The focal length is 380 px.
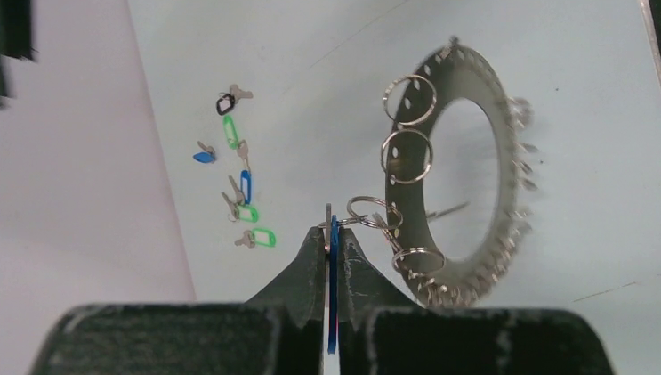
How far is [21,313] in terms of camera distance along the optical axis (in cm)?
54.8

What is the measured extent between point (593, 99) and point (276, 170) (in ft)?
1.125

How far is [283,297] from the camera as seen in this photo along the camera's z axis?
81mm

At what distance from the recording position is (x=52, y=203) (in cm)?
59.5

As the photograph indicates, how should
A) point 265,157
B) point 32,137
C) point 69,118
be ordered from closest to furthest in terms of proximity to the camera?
point 265,157, point 32,137, point 69,118

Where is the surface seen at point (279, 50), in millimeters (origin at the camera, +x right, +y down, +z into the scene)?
(-59, -159, 445)

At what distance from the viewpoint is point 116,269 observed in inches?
25.13

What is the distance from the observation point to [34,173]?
1.921ft

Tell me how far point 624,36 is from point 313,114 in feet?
0.915

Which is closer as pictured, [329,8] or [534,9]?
[534,9]

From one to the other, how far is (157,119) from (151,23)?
0.544 ft

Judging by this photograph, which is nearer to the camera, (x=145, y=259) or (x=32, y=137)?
(x=32, y=137)

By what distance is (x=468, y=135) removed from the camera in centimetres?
30.1

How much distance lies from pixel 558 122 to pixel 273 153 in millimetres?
321

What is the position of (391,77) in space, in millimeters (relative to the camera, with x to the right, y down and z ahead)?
(56, -100, 344)

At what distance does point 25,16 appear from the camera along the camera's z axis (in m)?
0.170

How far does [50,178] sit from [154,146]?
17.1cm

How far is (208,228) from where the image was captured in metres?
0.634

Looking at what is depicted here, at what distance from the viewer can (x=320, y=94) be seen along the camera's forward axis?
0.410 m

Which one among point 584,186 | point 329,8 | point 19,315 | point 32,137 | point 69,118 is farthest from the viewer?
point 69,118

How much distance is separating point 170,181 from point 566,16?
65.7cm

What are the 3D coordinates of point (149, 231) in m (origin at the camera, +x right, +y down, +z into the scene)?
(-0.321, 0.078, 0.685)

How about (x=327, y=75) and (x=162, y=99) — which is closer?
(x=327, y=75)
